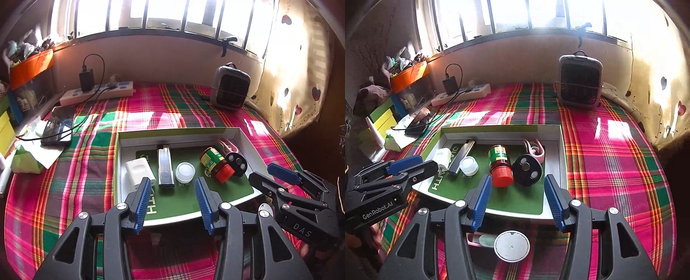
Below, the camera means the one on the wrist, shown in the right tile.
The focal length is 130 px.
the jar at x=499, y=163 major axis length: 2.4 in
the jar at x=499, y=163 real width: 1.1 in
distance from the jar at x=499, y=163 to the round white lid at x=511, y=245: 4.1 in
